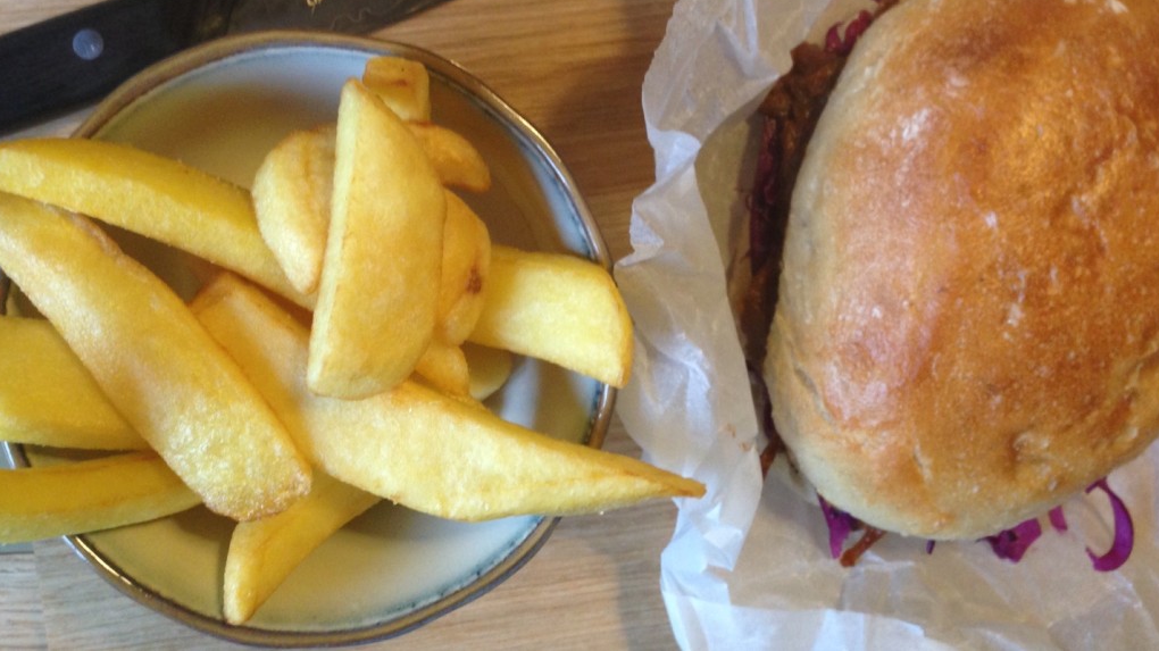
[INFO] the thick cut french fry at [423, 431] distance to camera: 19 cm
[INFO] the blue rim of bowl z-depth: 21 cm
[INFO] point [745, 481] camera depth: 24 cm
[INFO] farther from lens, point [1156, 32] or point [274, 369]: point [1156, 32]
